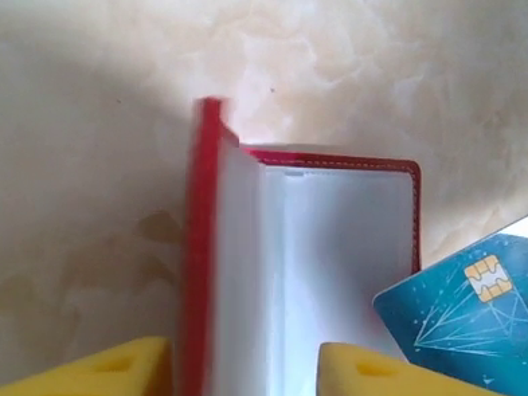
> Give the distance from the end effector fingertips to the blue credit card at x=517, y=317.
Approximately 8.0 cm.
